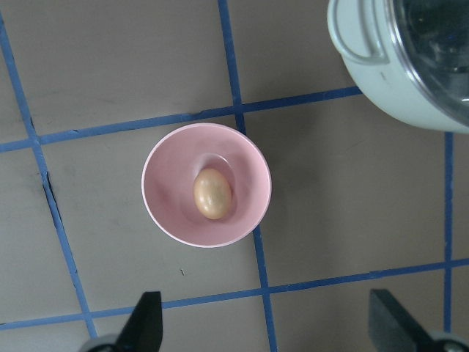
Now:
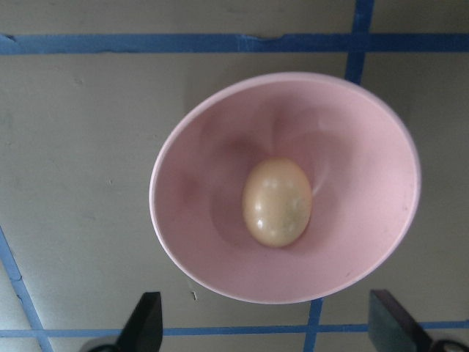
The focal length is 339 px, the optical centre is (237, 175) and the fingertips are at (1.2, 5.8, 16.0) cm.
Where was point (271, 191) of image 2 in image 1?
[205, 186]
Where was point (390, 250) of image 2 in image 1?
[266, 206]
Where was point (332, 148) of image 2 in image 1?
[237, 162]
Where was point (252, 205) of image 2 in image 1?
[198, 198]
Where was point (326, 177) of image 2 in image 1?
[240, 178]
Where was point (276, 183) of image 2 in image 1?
[207, 181]
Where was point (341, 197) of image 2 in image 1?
[250, 189]
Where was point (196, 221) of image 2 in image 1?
[171, 211]
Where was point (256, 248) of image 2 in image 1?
[209, 225]
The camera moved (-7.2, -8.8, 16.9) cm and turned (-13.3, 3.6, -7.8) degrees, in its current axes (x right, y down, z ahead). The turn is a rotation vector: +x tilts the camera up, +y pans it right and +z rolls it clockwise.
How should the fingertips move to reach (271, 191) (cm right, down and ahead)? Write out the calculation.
Same point in image 1: (205, 186)
Lens distortion: small
Without the rotation = (205, 186) rotated by (13.3, -3.6, 7.8) degrees = (187, 100)
Disparity in y = 100 - 191 = -91 px
Pixels from centre = 100 - 175 = -75 px
Depth = (focal length * move down - pixels from centre * move ahead) / disparity = (339 * (-8.8) - (-75) * 16.9) / (-91) = (-2983.2 - (-1267.5)) / (-91) = -1715.7 / (-91) = 18.9 cm
Right of the camera = (x - centre x) * depth / focal length = (271 - 237) * 18.9 / 339 = 1.9 cm
Down from the camera = (y - centre y) * depth / focal length = (191 - 175) * 18.9 / 339 = 0.9 cm
From the fingertips = (right, down, depth) - fingertips = (1.9, 0.9, 18.9) - (1.2, 5.8, 16.0) = (0.7, -4.9, 2.9) cm
Would the fingertips close on that exact spot? no
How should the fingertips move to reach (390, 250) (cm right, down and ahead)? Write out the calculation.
Same point in image 1: (266, 206)
Lens distortion: small
Without the rotation = (266, 206) rotated by (13.3, -3.6, 7.8) degrees = (246, 129)
Disparity in x = 246 - 390 = -144 px
Pixels from centre = 246 - 237 = 9 px
Depth = (focal length * move right - pixels from centre * move ahead) / disparity = (339 * (-7.2) - 9 * 16.9) / (-144) = (-2440.8 - 152.1) / (-144) = -2592.9 / (-144) = 18.0 cm
Right of the camera = (x - centre x) * depth / focal length = (390 - 237) * 18.0 / 339 = 8.1 cm
Down from the camera = (y - centre y) * depth / focal length = (250 - 175) * 18.0 / 339 = 4.0 cm
From the fingertips = (right, down, depth) - fingertips = (8.1, 4.0, 18.0) - (1.2, 5.8, 16.0) = (6.9, -1.8, 2.0) cm
Would the fingertips close on that exact spot? no
